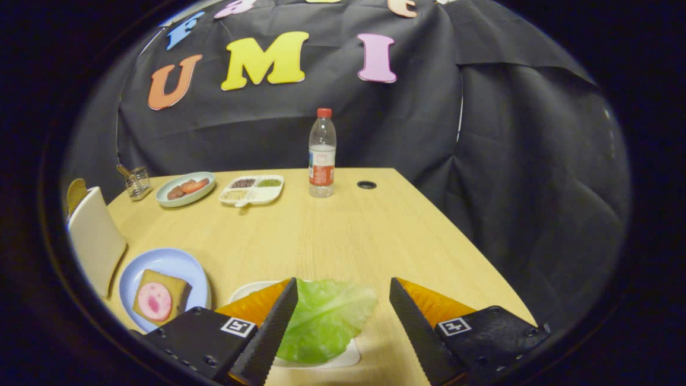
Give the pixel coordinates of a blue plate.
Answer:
(169,263)

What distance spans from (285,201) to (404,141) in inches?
24.28

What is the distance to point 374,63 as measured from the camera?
61.1 centimetres

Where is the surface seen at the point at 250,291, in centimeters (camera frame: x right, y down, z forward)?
(-12.1, 14.4, 19.4)

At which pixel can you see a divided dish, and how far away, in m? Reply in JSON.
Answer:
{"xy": [252, 190], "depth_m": 0.459}

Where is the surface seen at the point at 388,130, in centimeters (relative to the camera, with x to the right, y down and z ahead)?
(19.5, -31.4, 77.7)

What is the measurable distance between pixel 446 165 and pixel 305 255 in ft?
2.752

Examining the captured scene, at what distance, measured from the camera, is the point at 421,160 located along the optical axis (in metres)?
0.833

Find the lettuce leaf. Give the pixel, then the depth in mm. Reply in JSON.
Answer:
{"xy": [324, 320], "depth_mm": 159}

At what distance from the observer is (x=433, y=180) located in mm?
879

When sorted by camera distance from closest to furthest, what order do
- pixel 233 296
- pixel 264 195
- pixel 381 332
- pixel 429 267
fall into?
pixel 381 332, pixel 233 296, pixel 429 267, pixel 264 195

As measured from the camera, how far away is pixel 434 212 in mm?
403

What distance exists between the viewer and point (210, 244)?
27.5cm

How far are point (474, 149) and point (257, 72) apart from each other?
3.292ft

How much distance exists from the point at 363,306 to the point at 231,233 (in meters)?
0.278

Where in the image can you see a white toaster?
[95,240]

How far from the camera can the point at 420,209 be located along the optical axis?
41.7 cm

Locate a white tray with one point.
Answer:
(345, 357)

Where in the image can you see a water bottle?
(321, 153)

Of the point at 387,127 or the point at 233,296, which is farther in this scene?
the point at 387,127

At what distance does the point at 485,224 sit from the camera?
65.2cm

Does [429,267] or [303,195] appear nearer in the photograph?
[429,267]

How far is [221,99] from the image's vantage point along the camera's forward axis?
1.925 ft
